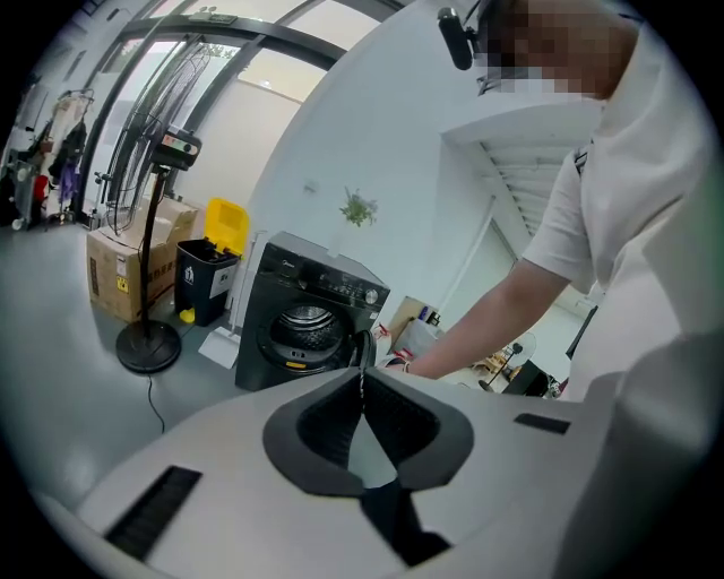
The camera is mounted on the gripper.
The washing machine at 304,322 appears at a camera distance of 97 cm.
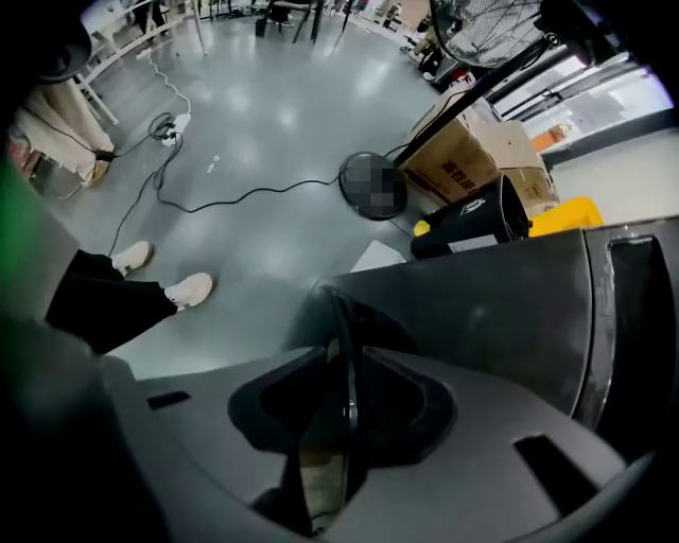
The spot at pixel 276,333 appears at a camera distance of 63 cm.
